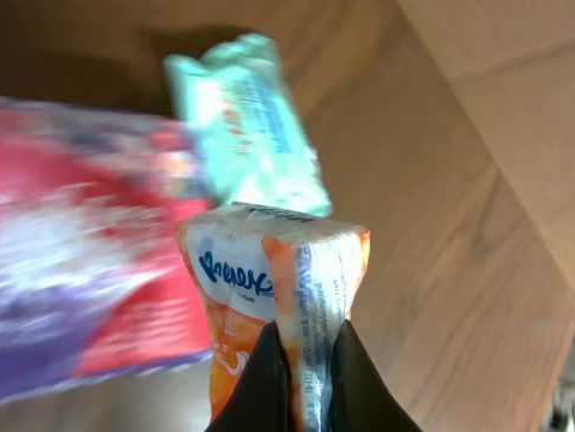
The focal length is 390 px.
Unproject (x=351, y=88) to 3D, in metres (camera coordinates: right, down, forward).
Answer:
(0.052, -0.103, 0.312)

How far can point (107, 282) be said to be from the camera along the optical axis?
0.17 metres

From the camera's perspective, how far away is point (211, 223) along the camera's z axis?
0.337 ft

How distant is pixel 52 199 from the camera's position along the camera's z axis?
16.3 cm

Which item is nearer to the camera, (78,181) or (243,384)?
(243,384)

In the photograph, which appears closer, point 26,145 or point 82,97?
point 26,145

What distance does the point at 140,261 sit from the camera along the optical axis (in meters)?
0.18

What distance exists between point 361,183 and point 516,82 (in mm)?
173

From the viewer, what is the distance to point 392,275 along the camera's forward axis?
13.14 inches

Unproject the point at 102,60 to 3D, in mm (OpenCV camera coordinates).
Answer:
(-105, -88, 222)

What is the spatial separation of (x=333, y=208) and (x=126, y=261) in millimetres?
167

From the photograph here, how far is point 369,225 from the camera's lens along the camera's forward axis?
0.32 meters

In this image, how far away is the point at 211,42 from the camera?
254 mm

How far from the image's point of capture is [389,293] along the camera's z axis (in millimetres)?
332

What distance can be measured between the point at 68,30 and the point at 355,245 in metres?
0.21

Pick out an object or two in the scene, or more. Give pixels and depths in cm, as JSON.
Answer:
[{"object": "blurred purple-and-red package", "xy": [40, 251], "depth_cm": 16.1}, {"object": "orange-and-white tissue pack", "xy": [267, 288], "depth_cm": 8.8}, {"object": "mint-green pack", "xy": [249, 120], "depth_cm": 23.4}]

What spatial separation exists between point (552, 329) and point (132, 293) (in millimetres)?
510

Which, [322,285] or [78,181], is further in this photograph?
[78,181]
